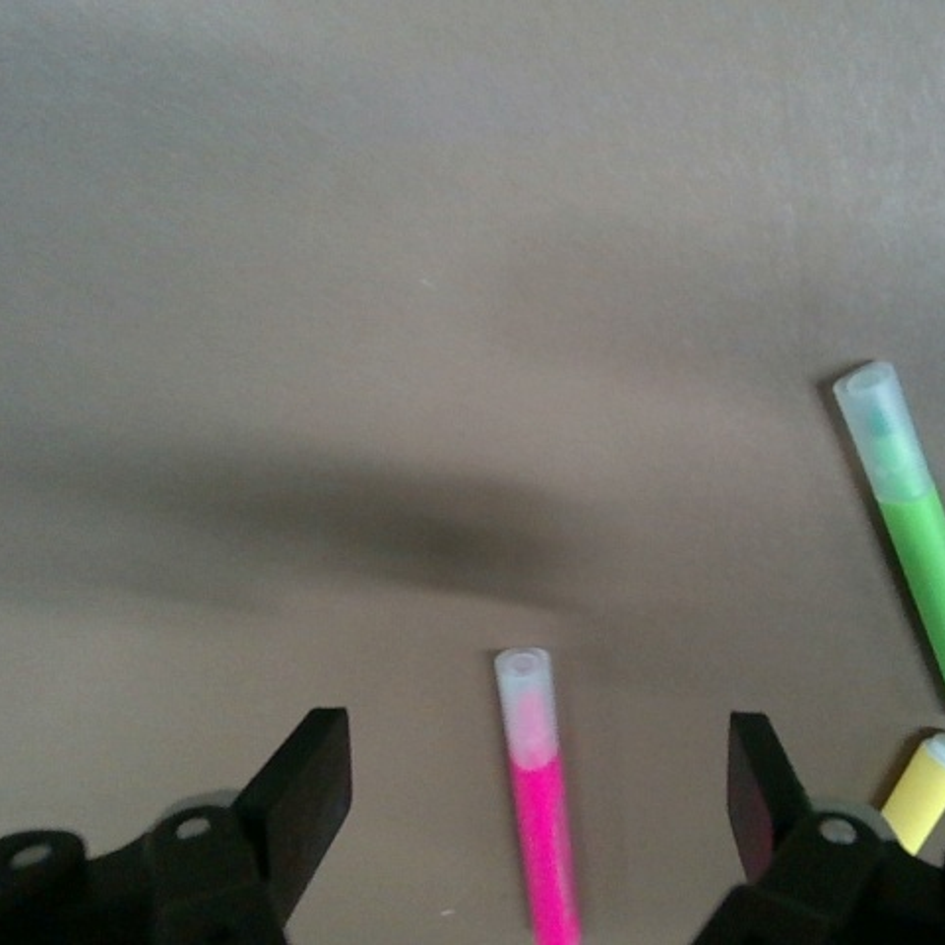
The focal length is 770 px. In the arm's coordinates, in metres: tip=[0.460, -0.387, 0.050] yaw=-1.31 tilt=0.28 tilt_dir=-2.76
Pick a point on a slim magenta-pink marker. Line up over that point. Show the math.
Slim magenta-pink marker: at (538, 818)
Going straight down, the gripper lands at: (543, 616)
Error right in the image ≈ -0.005 m
Error up in the image ≈ -0.072 m
Image right, in the arm's axes = (cos(yaw), sin(yaw)) = (cos(-1.31), sin(-1.31)) = (0.258, -0.966)
Image up, in the arm's axes = (-sin(yaw), cos(yaw)) = (0.966, 0.258)
Move = error right · image right + error up · image up = -0.005 · (0.258, -0.966) + (-0.072) · (0.966, 0.258) = (-0.071, -0.014) m
New position = tip + move = (0.460, -0.387) + (-0.071, -0.014) = (0.389, -0.401) m
Length of the move = √((-0.071)² + (-0.014)²) = 0.072 m
Lined up before the move (within 0.02 m)? 0.072 ≥ 0.02, so no
